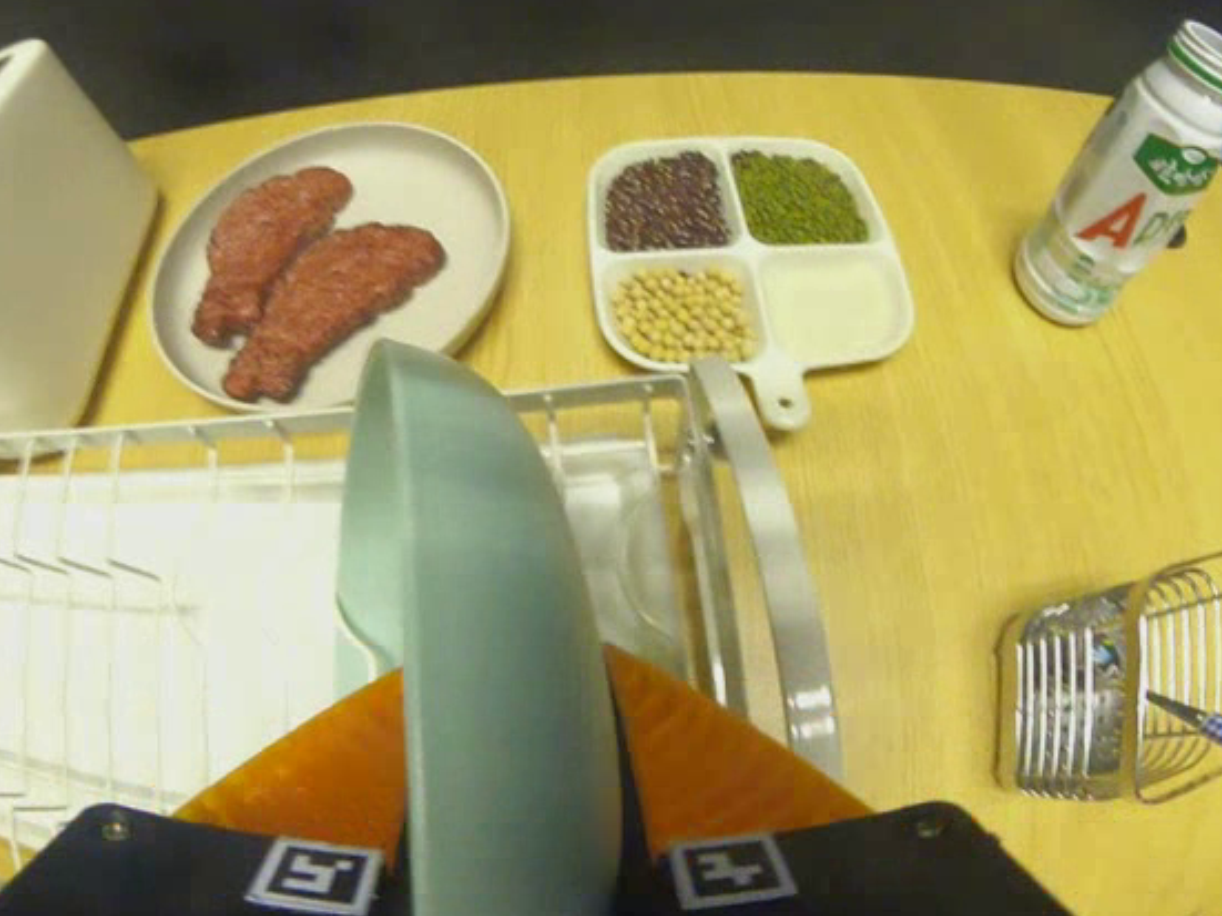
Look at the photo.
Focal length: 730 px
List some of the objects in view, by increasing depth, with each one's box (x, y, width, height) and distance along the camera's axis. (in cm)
- white divided tray: [588, 135, 326, 295]; 33.1 cm
- brown meat piece: [224, 224, 222, 177]; 35.7 cm
- brown meat piece: [191, 166, 162, 182]; 38.4 cm
- round white plate: [149, 122, 361, 288]; 40.7 cm

